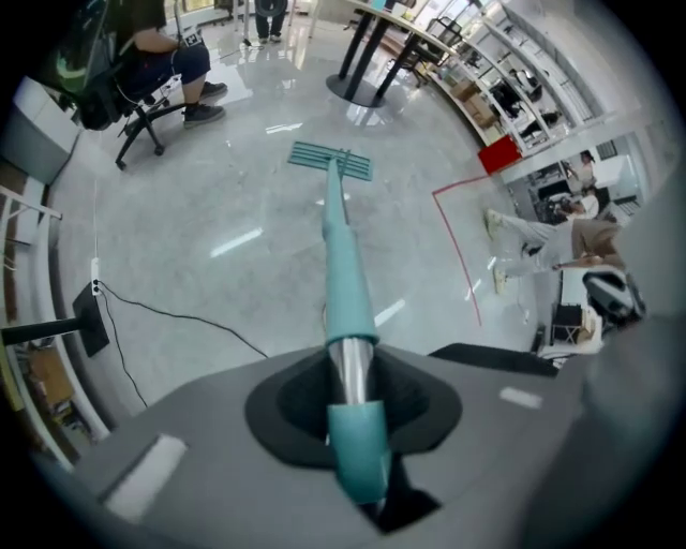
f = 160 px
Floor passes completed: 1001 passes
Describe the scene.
A fisheye view looks down a teal-handled tool with a flat, slatted head over a shiny grey floor. People, a round-based table and an office chair are around the edges, with shelves on both sides. Black cables lie on the floor at the left, and red lines mark part of it at the right.
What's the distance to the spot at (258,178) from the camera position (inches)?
About 21.8 inches.
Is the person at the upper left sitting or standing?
The person at the upper left is sitting.
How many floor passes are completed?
1001 passes
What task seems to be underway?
Mopping or cleaning the floor
